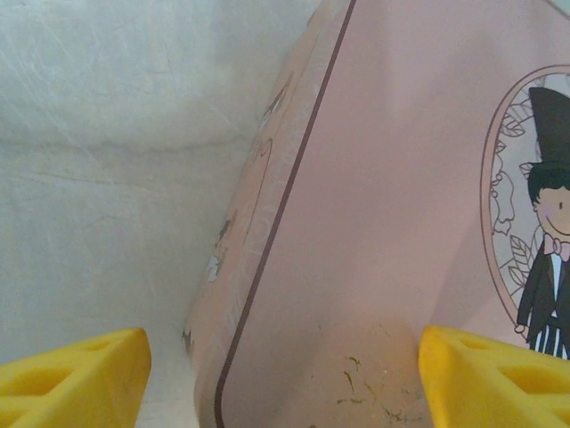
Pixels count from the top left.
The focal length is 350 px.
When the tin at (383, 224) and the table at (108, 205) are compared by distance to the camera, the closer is the tin.
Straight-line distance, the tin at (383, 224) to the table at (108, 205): 0.115 m.
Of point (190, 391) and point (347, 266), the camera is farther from point (190, 391).
